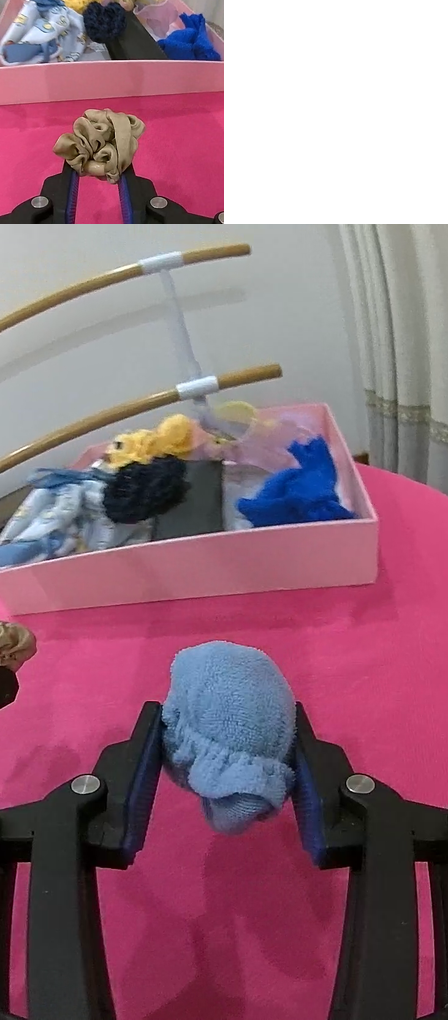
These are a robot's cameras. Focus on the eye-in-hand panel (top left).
| the beige satin scrunchie seen at (101, 144) width (real) | 1.2 in. |
| distance from camera to the patterned cloth seen at (45, 31) | 8.9 in. |
| camera range to the beige satin scrunchie seen at (101, 144) | 4.2 in. |
